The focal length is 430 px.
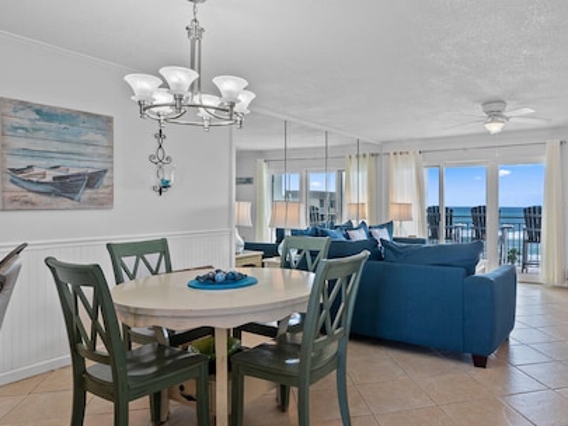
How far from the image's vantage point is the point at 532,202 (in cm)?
621

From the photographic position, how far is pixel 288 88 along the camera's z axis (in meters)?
4.28

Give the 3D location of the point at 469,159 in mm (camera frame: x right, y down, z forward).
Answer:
(3068, -897, 6699)

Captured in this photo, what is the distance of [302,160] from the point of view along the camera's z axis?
27.9ft

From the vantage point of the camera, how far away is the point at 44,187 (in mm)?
3439

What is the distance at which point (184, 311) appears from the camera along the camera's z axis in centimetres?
196

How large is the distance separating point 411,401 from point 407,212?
14.9ft

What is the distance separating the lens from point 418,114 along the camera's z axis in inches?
205

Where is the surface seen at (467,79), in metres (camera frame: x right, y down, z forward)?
(1.67, -1.22, 3.67)

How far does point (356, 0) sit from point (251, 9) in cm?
62

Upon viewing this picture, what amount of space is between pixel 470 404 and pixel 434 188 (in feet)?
16.9

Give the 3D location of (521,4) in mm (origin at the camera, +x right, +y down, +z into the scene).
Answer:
(1348, -1190, 2240)

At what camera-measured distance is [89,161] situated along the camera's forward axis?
367 cm

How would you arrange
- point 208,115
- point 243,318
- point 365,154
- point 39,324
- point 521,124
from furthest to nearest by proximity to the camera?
point 365,154, point 521,124, point 39,324, point 208,115, point 243,318

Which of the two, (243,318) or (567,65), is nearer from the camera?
(243,318)

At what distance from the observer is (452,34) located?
2.72m

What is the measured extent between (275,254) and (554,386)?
3.88 m

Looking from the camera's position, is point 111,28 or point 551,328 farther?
point 551,328

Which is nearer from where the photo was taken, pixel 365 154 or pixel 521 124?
pixel 521 124

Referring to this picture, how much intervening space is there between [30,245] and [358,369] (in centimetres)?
254

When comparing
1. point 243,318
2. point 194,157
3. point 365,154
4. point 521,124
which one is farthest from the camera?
point 365,154

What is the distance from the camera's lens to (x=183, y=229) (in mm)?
4402

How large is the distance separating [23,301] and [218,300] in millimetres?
1985
